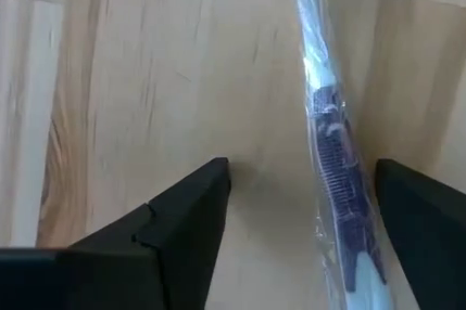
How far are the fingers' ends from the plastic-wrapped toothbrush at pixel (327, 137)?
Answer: 17 millimeters
